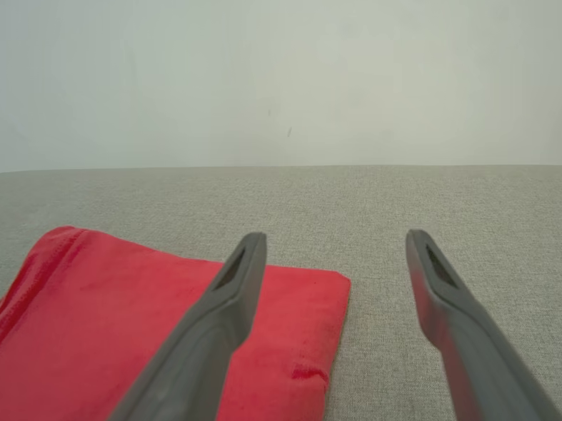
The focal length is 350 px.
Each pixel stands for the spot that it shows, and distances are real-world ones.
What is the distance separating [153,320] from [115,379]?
1.59 inches

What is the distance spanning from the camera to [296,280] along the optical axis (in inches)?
10.00

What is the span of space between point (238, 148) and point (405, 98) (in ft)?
1.053

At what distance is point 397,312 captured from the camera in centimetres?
22.6

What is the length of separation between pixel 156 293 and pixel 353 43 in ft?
1.639

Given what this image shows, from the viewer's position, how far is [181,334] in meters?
0.079

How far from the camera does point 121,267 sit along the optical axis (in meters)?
0.279

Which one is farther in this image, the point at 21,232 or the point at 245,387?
the point at 21,232

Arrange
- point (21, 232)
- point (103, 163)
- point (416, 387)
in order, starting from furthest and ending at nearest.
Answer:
point (103, 163) → point (21, 232) → point (416, 387)

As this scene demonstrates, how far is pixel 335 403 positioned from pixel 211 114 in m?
0.599

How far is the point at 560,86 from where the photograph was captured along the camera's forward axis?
20.18 inches

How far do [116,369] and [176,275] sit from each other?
0.073m

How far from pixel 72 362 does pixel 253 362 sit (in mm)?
103

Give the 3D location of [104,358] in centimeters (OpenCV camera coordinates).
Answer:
(-10.1, 8.6, 21.8)

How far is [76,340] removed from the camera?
232 millimetres

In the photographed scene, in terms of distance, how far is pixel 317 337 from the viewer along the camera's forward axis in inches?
8.26

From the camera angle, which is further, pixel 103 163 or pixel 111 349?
pixel 103 163

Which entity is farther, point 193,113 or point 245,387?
point 193,113

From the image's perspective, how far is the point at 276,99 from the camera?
0.647m

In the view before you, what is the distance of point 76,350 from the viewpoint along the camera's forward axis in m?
0.226

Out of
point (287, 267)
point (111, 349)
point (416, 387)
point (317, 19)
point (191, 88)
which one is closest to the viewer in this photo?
point (416, 387)

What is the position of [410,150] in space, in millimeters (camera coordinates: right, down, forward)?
(238, -112, 624)

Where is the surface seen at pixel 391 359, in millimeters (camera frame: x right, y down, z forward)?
(65, 89, 197)
